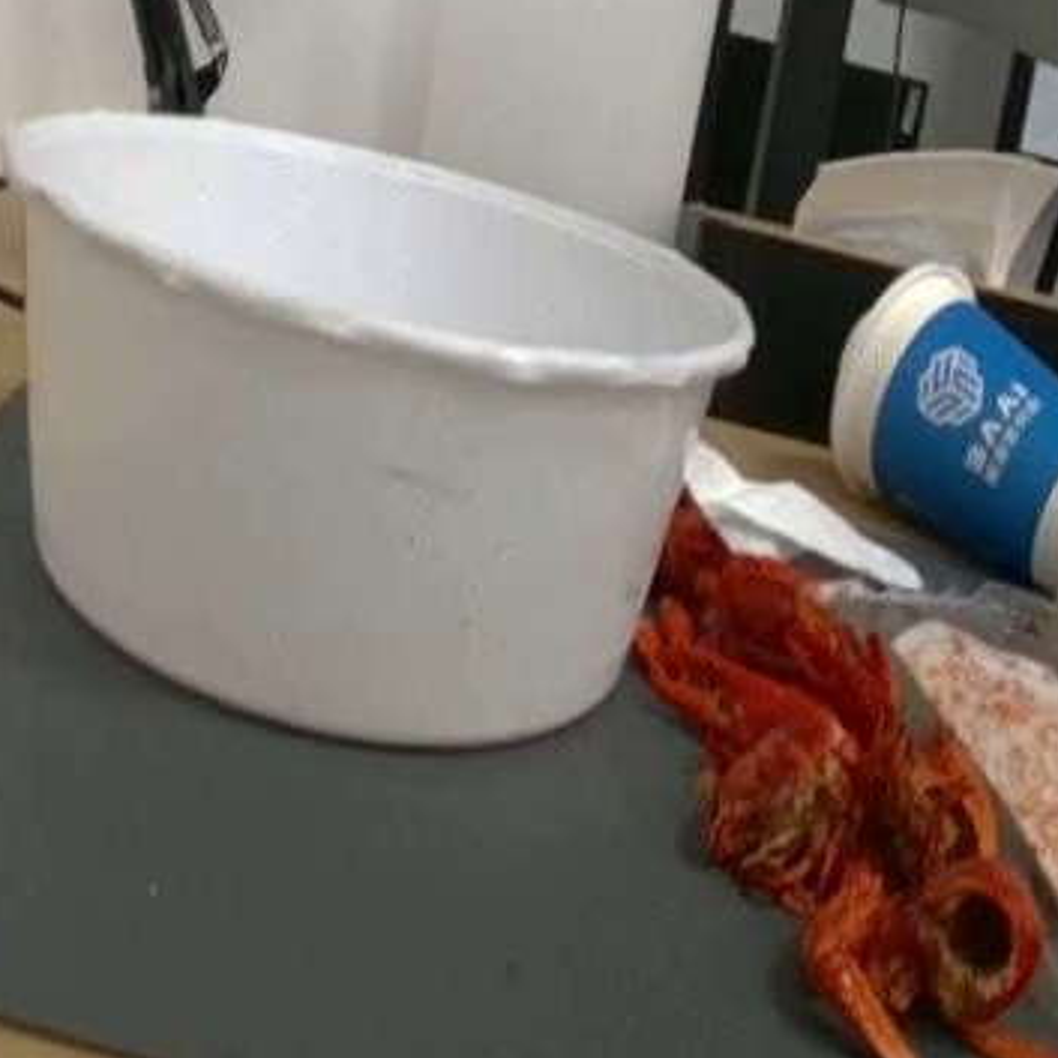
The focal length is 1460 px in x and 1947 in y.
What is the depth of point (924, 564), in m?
0.60
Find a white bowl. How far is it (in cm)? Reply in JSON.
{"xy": [370, 445], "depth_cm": 33.7}
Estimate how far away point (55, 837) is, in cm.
31.4
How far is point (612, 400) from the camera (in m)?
0.35
